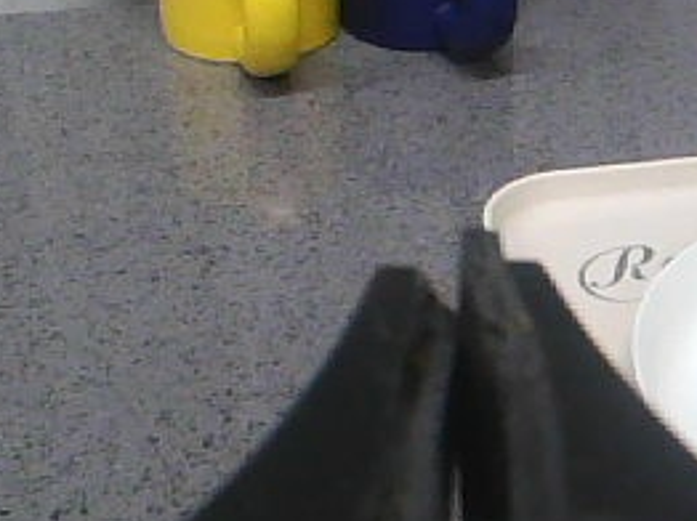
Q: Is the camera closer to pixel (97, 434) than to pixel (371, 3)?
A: Yes.
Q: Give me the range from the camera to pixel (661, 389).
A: 38.6 centimeters.
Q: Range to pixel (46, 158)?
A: 54.4 centimeters.
